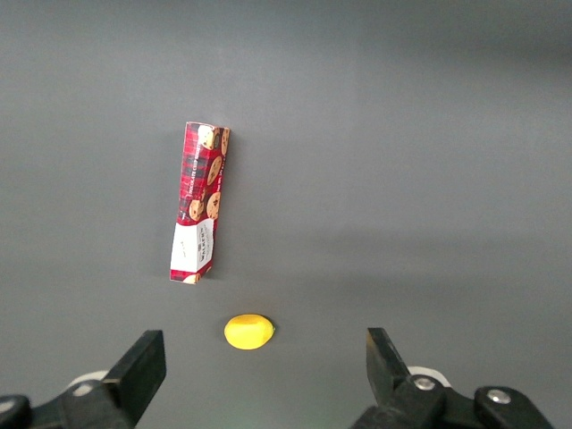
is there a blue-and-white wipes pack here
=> no
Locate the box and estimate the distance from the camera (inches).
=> (x=197, y=215), 19.5 inches
